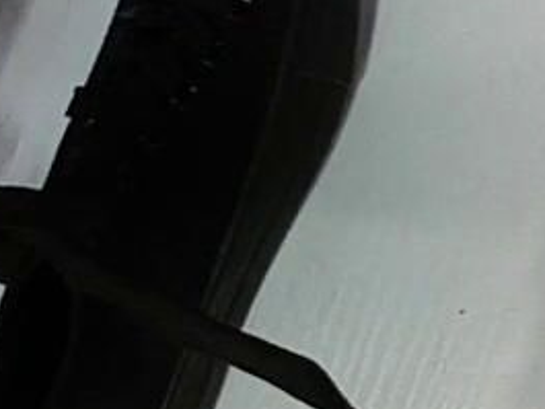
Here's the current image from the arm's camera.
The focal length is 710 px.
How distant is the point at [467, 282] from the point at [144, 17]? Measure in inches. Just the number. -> 5.2
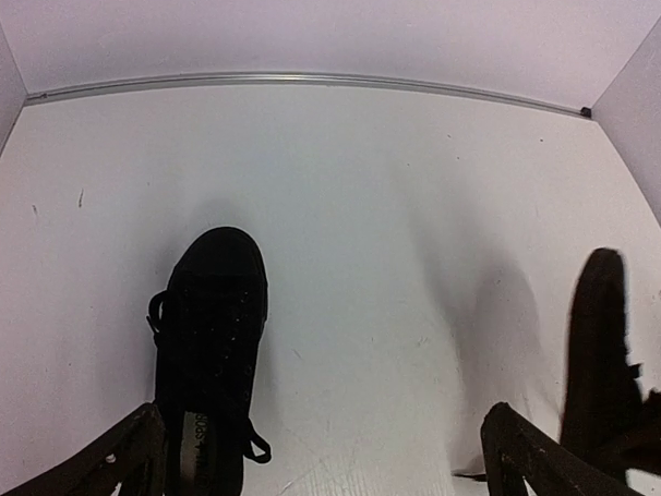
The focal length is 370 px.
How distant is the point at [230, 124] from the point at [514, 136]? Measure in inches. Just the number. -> 17.4
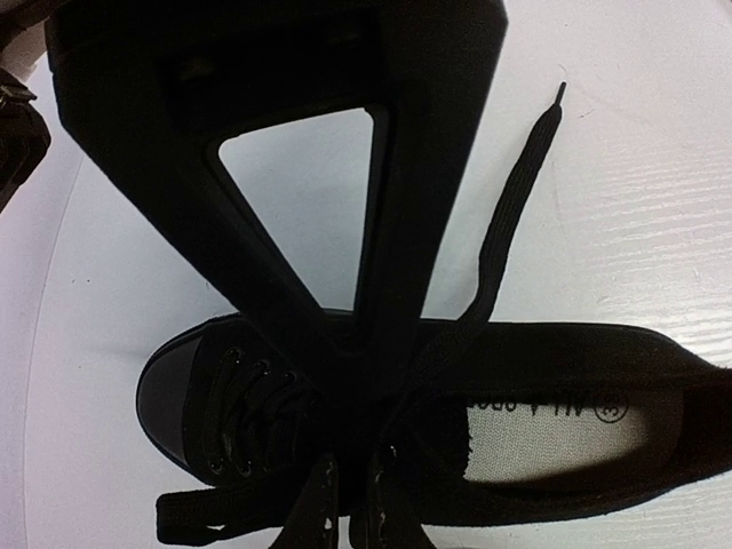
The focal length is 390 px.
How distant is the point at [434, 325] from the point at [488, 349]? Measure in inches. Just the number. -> 0.9
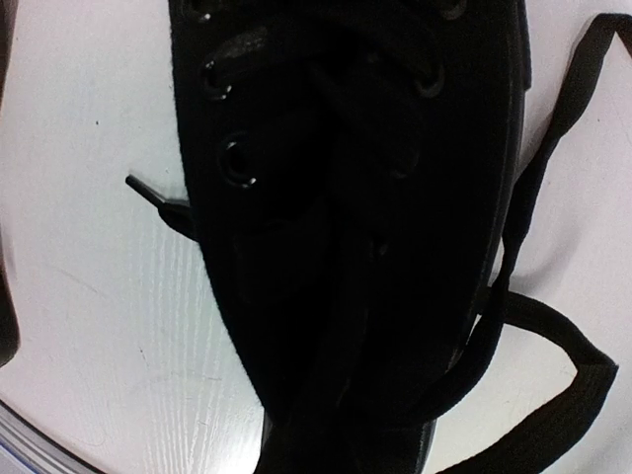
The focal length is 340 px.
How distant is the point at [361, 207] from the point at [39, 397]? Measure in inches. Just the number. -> 9.8
